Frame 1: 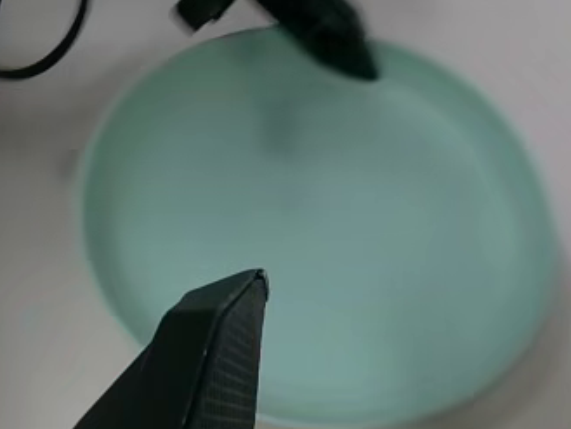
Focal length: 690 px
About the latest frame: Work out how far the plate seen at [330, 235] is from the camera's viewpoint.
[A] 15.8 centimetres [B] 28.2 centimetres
B
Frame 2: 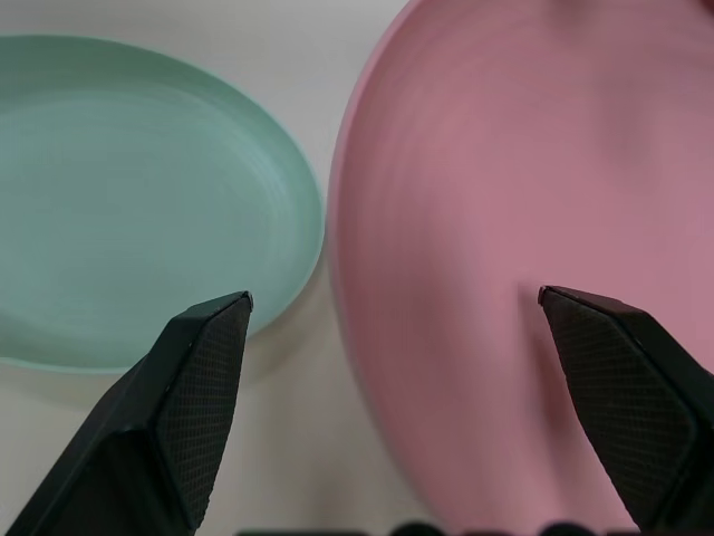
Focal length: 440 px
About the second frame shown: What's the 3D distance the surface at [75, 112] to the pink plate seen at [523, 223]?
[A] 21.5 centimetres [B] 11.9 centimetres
A
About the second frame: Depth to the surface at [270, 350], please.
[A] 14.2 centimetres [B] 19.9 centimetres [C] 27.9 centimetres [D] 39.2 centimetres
B
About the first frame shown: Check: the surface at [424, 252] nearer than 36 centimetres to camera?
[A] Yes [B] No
A
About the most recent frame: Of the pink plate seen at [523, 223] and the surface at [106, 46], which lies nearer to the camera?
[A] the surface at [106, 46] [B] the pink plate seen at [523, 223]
B
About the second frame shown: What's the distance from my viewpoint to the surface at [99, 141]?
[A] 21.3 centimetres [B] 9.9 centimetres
A
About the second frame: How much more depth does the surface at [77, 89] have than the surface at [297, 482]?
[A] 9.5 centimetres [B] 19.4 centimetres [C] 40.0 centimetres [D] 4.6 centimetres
D
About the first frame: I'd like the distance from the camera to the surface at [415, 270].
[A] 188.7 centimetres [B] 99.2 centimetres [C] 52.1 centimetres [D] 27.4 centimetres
D
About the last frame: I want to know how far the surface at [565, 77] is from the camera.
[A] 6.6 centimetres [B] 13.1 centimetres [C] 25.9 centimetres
B
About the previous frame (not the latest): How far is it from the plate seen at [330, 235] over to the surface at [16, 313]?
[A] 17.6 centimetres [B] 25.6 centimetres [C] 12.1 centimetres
C
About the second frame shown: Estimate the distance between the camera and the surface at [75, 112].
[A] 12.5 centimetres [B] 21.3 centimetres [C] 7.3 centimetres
B
